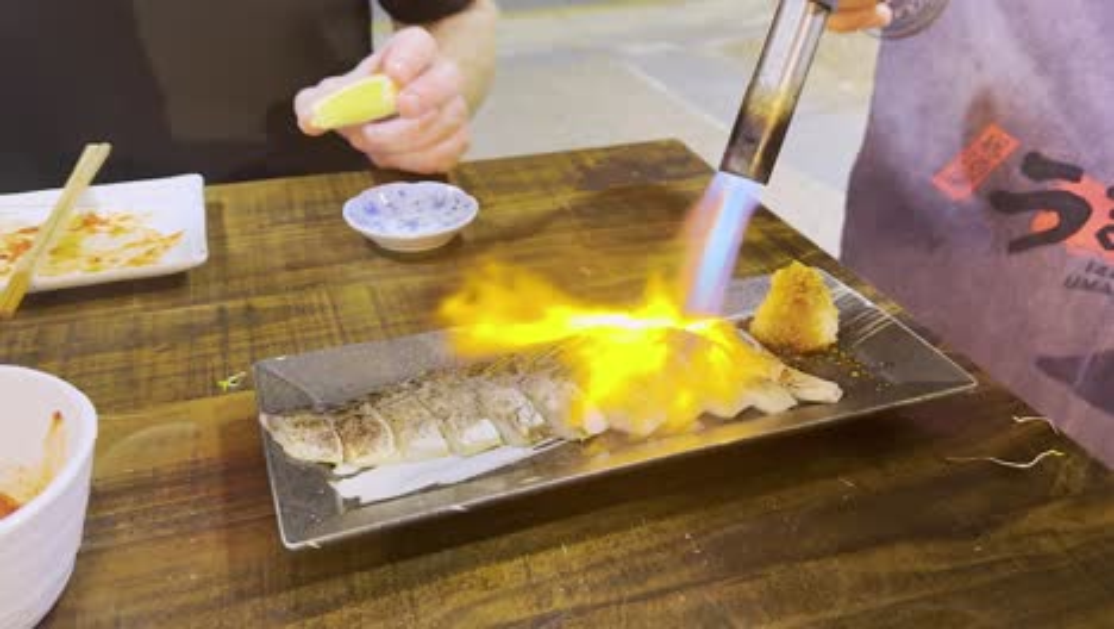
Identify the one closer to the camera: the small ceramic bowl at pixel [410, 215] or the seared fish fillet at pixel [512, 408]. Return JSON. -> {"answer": "seared fish fillet"}
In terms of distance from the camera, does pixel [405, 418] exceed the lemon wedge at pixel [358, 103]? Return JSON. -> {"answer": false}
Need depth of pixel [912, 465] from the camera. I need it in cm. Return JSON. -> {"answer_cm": 58.1}
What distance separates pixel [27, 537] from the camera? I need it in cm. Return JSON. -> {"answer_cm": 47.2}
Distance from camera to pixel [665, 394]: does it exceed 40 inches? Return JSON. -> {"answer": false}
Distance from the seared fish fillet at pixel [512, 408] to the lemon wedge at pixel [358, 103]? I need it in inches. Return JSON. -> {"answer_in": 9.6}
